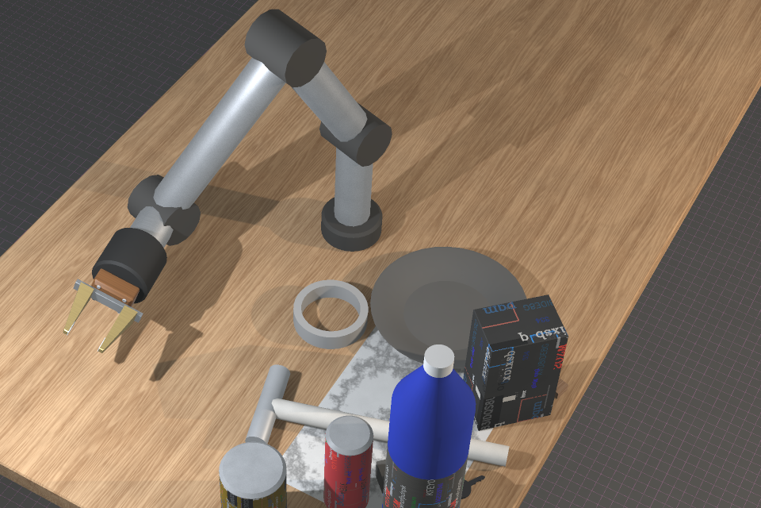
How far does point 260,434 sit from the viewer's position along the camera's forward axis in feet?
5.616

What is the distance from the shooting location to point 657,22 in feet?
7.562

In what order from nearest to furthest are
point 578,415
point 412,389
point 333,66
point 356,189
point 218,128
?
point 412,389 < point 218,128 < point 356,189 < point 333,66 < point 578,415

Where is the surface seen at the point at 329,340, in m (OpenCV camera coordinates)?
(-0.065, 0.110, 1.822)

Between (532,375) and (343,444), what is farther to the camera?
(532,375)

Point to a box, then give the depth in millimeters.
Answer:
(514, 360), 1670 millimeters

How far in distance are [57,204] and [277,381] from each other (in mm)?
443

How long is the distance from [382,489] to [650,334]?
134.5 cm

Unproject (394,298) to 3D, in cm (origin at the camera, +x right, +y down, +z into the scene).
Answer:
(1.8, 5.8, 188.2)

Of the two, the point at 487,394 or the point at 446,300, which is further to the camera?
the point at 446,300

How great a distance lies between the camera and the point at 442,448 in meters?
1.486

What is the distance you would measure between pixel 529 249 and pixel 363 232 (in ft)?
0.757

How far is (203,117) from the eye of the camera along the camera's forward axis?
2.109 m

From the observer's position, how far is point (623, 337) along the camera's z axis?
2906 mm

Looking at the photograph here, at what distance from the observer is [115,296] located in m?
1.708

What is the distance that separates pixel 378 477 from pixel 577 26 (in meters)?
0.915

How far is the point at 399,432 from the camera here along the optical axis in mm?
1492

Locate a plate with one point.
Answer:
(437, 298)

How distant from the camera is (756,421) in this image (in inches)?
109.54
